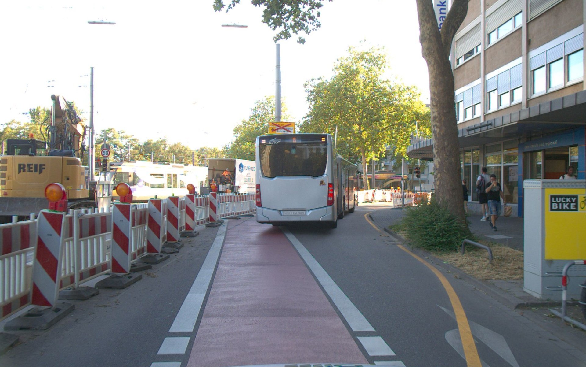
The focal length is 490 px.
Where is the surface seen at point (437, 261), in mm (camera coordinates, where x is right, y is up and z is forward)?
(2938, -1625, 10352)

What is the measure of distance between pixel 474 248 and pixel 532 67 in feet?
34.7

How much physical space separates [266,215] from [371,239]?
3251 mm

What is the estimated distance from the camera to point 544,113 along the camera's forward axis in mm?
13486

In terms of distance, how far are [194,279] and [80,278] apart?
5.86ft

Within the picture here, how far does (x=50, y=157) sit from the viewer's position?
52.4 feet

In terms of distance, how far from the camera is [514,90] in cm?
2021

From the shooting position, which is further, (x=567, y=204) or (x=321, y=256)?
(x=321, y=256)

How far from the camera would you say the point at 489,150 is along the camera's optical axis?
2246 centimetres

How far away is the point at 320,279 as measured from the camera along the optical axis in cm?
811

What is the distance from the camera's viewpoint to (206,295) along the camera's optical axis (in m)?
6.88

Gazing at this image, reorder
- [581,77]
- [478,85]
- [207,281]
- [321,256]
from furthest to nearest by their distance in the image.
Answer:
1. [478,85]
2. [581,77]
3. [321,256]
4. [207,281]

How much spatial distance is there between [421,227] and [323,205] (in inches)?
153

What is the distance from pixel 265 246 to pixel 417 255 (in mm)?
3707

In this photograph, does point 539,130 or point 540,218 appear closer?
point 540,218

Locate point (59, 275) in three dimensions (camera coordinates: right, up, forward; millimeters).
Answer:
(-2673, -1009, 5539)

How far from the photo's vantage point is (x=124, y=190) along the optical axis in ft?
134

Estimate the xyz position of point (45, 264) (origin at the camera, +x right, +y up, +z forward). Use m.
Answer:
(-2.79, -0.89, 5.46)

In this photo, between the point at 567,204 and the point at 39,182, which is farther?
the point at 39,182

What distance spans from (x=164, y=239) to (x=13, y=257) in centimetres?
650

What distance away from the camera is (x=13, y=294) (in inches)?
202

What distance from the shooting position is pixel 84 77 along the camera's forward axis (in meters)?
30.5

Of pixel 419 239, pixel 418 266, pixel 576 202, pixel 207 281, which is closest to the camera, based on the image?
pixel 576 202
